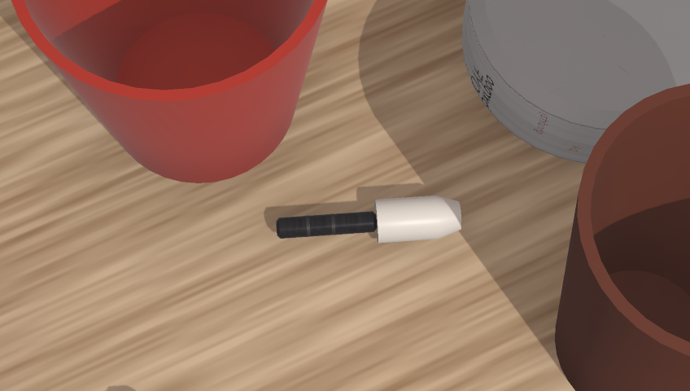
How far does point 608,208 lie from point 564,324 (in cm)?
3.5

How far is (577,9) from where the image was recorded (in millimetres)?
423

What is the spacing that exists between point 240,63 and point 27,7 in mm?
101

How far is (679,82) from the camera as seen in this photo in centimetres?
41.5

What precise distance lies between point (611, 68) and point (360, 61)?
8.3 cm

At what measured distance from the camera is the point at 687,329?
0.421 meters

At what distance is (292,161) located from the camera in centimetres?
44.3

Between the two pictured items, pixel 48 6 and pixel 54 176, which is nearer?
pixel 48 6

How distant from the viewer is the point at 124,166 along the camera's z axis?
0.442 meters

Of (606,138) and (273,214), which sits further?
(273,214)

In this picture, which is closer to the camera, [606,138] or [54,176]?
[606,138]

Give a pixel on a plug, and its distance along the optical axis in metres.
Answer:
(384, 221), 0.423 metres

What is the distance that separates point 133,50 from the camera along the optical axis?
0.452 meters

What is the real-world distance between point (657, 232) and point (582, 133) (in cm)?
3.8

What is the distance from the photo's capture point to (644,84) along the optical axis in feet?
1.360

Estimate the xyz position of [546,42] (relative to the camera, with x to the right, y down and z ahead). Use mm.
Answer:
(59, -45, 419)

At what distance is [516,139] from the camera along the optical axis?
1.464 feet

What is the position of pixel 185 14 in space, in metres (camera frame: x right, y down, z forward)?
(-0.051, -0.058, 0.456)
